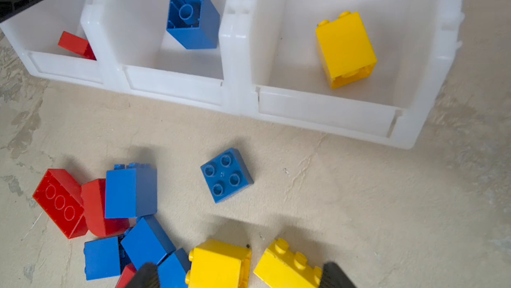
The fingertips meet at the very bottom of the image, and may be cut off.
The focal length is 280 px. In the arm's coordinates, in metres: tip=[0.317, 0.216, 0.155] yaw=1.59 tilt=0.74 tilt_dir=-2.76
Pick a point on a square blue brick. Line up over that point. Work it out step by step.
Square blue brick: at (226, 175)
Where the gripper would land: (291, 227)
Offset right in the picture ≈ -0.049 m
Offset up in the picture ≈ 0.039 m
Picture right, in the arm's axes = (cos(yaw), sin(yaw)) = (cos(1.59), sin(1.59)) = (-0.019, 1.000)
Picture up, in the arm's axes = (-sin(yaw), cos(yaw)) = (-1.000, -0.019)
Move = offset right × picture right + offset up × picture up = -0.049 × (-0.019, 1.000) + 0.039 × (-1.000, -0.019) = (-0.038, -0.050) m
Target = tip + move = (0.317, 0.216) + (-0.038, -0.050) = (0.279, 0.166) m
Distance to move = √((-0.038)² + (-0.050)²) = 0.063 m
Lined up before the move (within 0.02 m)? 0.063 ≥ 0.02, so no
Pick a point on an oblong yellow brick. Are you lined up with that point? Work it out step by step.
Oblong yellow brick: at (290, 278)
Where the gripper would land: (291, 227)
Offset right in the picture ≈ 0.001 m
Offset up in the picture ≈ -0.028 m
Picture right, in the arm's axes = (cos(yaw), sin(yaw)) = (cos(1.59), sin(1.59)) = (-0.019, 1.000)
Picture up, in the arm's axes = (-sin(yaw), cos(yaw)) = (-1.000, -0.019)
Move = offset right × picture right + offset up × picture up = 0.001 × (-0.019, 1.000) + (-0.028) × (-1.000, -0.019) = (0.028, 0.002) m
Target = tip + move = (0.317, 0.216) + (0.028, 0.002) = (0.345, 0.218) m
Distance to move = √(0.028² + 0.002²) = 0.028 m
Lined up (within 0.02 m)? 0.028 ≥ 0.02, so no
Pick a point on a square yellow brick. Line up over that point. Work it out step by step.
Square yellow brick: at (218, 272)
Where the gripper would land: (291, 227)
Offset right in the picture ≈ -0.052 m
Offset up in the picture ≈ -0.028 m
Picture right, in the arm's axes = (cos(yaw), sin(yaw)) = (cos(1.59), sin(1.59)) = (-0.019, 1.000)
Picture up, in the arm's axes = (-sin(yaw), cos(yaw)) = (-1.000, -0.019)
Move = offset right × picture right + offset up × picture up = -0.052 × (-0.019, 1.000) + (-0.028) × (-1.000, -0.019) = (0.029, -0.051) m
Target = tip + move = (0.317, 0.216) + (0.029, -0.051) = (0.346, 0.165) m
Distance to move = √(0.029² + (-0.051)²) = 0.059 m
Lined up before the move (within 0.02 m)? 0.059 ≥ 0.02, so no
